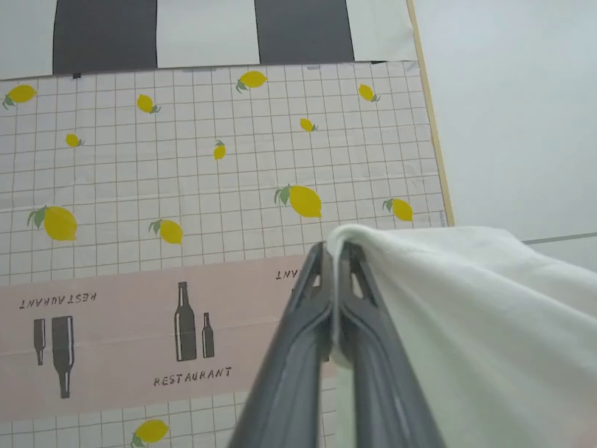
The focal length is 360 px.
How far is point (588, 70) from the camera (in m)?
1.327
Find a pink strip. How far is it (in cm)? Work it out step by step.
Pixel: (109, 345)
Edge pixels: (114, 274), (129, 408)
Apparent size = √((129 − 114)² + (408 − 274)²) = 135 px
Physical size ≈ 31.1 cm
Distance from the camera = focal length × physical size ÷ apparent size = 360 × 31.1 ÷ 135 = 82.9 cm
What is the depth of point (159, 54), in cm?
101.1
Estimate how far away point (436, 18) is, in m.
1.270
